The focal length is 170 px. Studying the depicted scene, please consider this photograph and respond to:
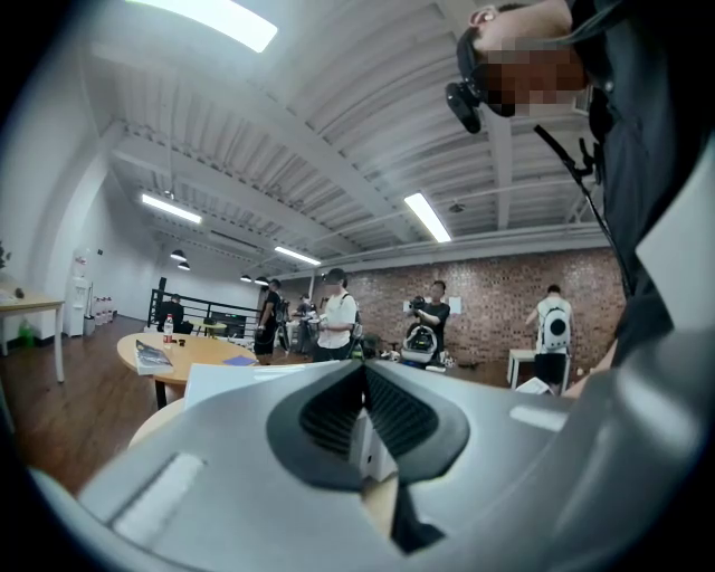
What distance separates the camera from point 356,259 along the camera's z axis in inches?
163.13

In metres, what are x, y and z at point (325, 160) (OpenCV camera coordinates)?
(-0.342, -1.254, 1.540)

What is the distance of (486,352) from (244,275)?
613.8 cm

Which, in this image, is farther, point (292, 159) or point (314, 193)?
point (314, 193)

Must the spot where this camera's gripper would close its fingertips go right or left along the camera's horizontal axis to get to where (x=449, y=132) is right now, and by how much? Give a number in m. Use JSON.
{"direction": "right", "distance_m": 0.897}

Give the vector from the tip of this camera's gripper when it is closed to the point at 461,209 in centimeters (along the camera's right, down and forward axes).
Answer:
(116.4, -85.2, 155.1)

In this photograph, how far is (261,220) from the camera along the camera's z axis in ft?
10.843

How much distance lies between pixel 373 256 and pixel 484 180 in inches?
101.13

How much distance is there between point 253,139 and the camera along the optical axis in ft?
4.717

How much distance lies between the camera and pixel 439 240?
7.517 ft

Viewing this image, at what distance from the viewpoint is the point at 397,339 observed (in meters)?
3.232

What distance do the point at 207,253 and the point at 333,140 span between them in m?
4.646

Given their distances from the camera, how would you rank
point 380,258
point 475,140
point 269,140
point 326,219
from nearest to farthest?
point 475,140, point 269,140, point 326,219, point 380,258

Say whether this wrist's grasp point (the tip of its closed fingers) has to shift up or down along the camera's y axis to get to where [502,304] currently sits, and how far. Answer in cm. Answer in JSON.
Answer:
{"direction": "down", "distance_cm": 34.8}

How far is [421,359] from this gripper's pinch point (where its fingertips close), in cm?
149.7

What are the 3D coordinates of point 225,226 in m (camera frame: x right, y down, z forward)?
(-3.204, -1.294, 3.356)

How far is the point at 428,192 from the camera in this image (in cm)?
215.8

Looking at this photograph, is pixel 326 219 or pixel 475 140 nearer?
pixel 475 140

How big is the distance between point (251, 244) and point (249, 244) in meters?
0.117

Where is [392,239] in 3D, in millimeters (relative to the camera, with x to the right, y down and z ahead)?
(778, -915, 3733)

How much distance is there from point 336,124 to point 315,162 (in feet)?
1.482

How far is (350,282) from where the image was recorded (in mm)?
4413

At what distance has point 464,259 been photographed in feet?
9.241

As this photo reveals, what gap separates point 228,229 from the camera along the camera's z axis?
3.434 m

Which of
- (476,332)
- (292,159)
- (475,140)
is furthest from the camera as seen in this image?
(476,332)

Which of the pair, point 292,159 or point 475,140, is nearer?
point 475,140

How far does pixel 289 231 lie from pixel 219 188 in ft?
6.295
